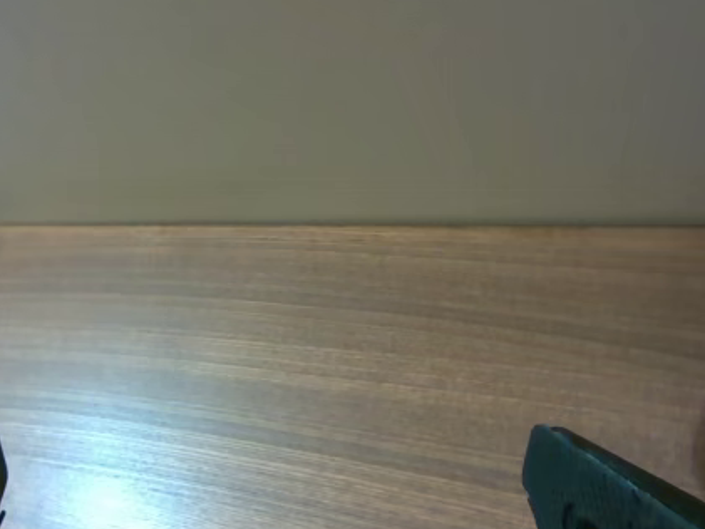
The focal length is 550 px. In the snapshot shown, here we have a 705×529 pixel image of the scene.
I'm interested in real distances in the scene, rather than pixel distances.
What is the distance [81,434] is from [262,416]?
174mm

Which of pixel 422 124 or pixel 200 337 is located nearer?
pixel 422 124

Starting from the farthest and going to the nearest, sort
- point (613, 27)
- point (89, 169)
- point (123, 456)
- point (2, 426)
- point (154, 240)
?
point (154, 240)
point (89, 169)
point (2, 426)
point (123, 456)
point (613, 27)

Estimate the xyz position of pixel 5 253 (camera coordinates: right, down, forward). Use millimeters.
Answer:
(-440, -13, 635)

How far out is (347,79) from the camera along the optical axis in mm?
406

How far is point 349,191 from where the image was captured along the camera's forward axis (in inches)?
20.35

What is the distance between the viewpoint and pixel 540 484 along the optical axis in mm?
98

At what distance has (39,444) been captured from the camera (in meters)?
0.469

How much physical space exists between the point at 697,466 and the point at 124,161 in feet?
1.727

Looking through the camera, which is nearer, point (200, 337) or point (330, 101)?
point (330, 101)

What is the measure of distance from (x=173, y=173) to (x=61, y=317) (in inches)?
8.07

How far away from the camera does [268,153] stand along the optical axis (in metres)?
0.486

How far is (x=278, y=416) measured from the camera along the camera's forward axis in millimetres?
451

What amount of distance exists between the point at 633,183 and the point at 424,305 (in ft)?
0.622

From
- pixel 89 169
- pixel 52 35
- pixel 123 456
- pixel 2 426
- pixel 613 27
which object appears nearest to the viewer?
pixel 613 27

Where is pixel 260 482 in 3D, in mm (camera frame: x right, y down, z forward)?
(-73, 170, 421)

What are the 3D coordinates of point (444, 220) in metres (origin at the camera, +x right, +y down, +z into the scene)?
(0.085, -0.043, 0.534)

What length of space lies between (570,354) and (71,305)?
1.606ft

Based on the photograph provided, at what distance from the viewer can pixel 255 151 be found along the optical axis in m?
0.486

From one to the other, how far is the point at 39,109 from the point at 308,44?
0.281 m

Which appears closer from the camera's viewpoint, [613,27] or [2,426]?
[613,27]

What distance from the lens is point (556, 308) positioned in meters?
0.469

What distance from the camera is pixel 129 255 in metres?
0.593
